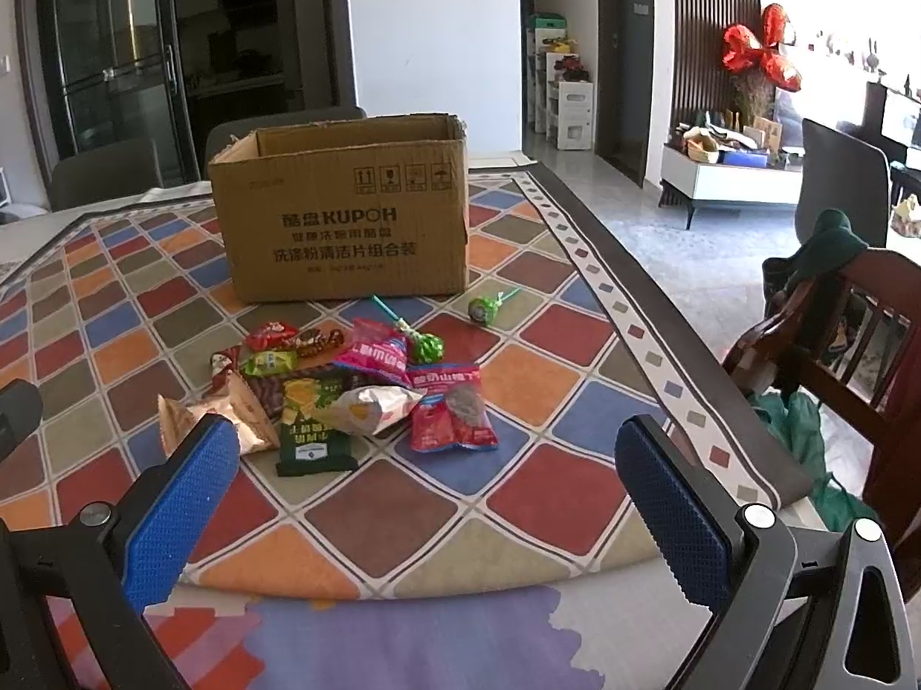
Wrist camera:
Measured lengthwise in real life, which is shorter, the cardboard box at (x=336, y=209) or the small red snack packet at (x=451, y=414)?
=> small red snack packet
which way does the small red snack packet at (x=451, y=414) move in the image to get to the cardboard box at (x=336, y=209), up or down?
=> up
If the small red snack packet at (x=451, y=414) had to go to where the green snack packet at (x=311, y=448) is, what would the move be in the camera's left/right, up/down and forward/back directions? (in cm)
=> left: 8.9, down: 1.9, back: 2.0
